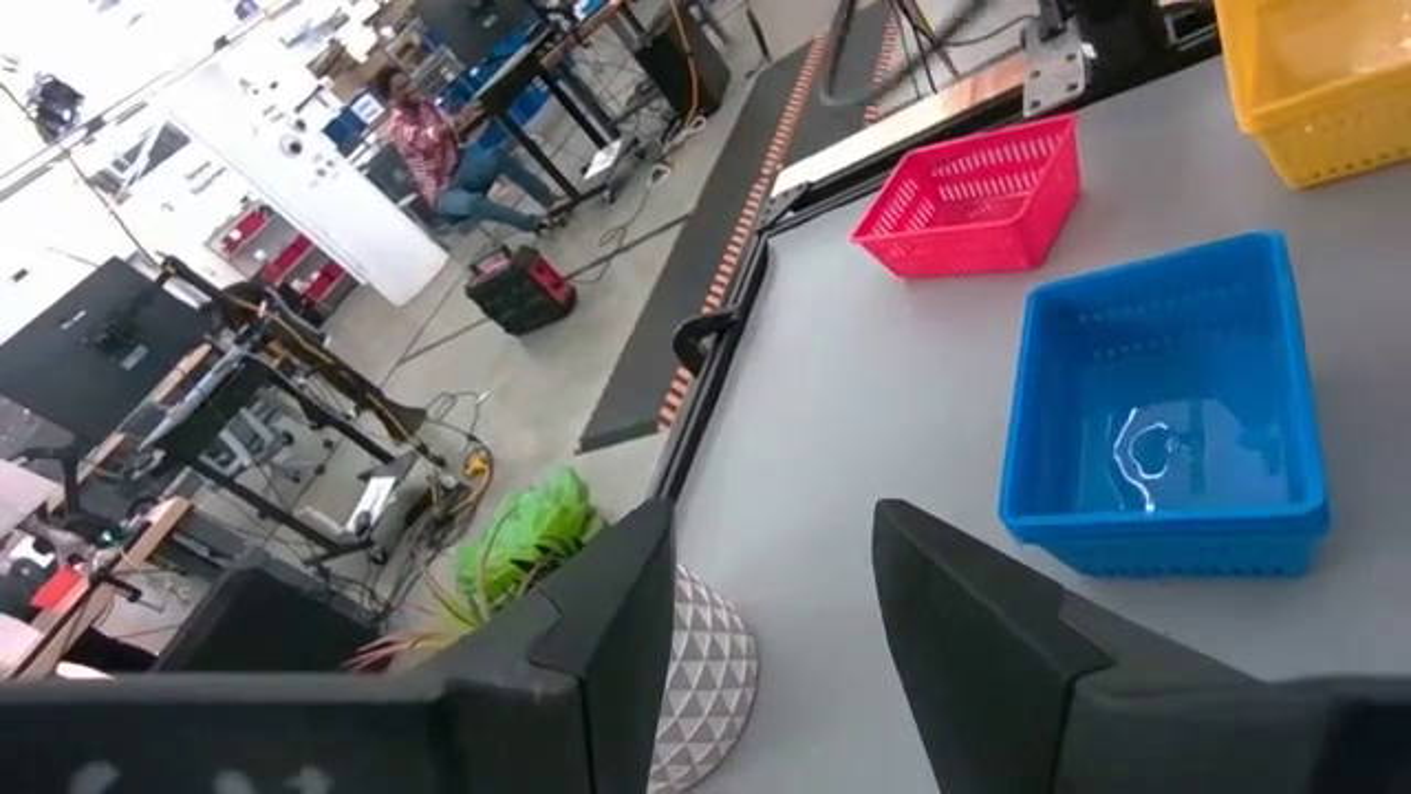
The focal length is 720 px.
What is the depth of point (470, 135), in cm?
388.5
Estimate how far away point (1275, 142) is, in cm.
39.1
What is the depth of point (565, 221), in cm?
446.1
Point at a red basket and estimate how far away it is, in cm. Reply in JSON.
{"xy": [977, 197], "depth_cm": 59.9}
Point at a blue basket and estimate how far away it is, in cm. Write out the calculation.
Location: (1162, 455)
Edges: (1133, 266), (1172, 575)
Size in the image = √((1172 − 1133)² + (575 − 266)²) = 311 px
Actual size ≈ 15.7 cm
Depth = focal length × actual size ÷ size in the image = 720 × 15.7 ÷ 311 = 36.3 cm
